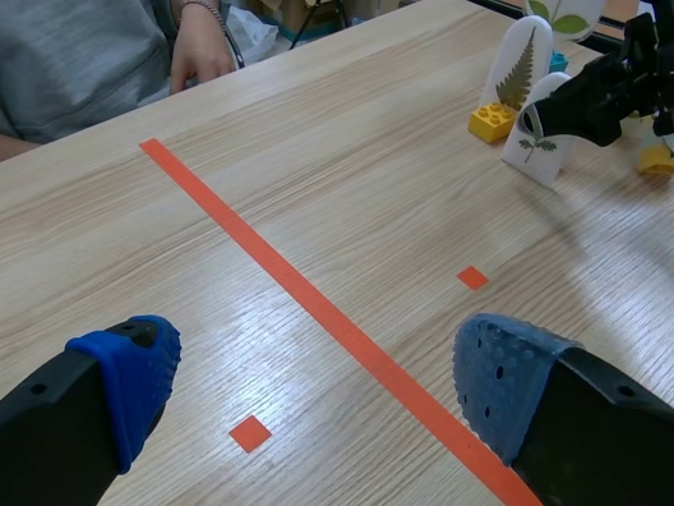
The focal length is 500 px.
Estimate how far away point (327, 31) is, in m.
2.198
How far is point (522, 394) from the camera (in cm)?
10.0
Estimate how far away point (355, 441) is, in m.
0.318
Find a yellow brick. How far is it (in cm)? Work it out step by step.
Location: (490, 122)
Endpoints: (482, 139), (500, 104)
Apparent size = √((500 - 482)² + (139 - 104)²) = 39 px
True size ≈ 4.0 cm
Depth = focal length · true size / apparent size = 500 · 4.0 / 39 = 51.3 cm
